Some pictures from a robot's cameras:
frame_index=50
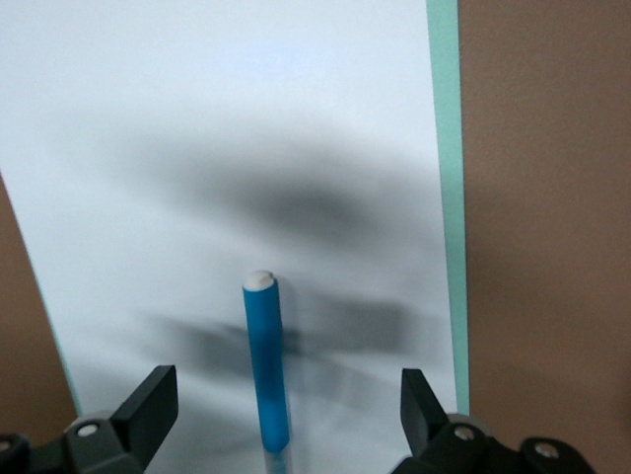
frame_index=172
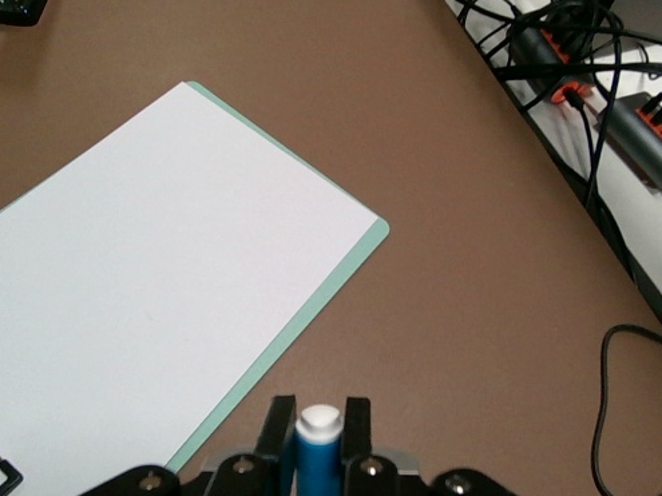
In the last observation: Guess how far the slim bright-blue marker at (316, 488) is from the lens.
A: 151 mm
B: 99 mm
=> A
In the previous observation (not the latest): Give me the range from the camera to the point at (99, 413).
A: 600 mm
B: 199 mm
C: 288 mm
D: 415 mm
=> B
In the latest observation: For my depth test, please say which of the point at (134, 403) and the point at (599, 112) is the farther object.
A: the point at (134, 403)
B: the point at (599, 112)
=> B
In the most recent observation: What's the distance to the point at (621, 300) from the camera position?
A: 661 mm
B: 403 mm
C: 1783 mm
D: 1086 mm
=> B
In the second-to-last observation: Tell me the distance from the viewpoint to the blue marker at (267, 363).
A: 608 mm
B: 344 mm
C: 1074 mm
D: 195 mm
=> D
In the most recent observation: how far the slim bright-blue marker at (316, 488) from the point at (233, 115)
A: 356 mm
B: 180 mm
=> A
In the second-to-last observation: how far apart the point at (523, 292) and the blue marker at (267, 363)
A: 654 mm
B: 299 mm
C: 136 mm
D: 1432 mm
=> C
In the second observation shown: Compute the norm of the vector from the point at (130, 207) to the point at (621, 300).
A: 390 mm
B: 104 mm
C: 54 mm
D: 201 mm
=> A
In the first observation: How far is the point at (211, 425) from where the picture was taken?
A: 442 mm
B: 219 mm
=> B
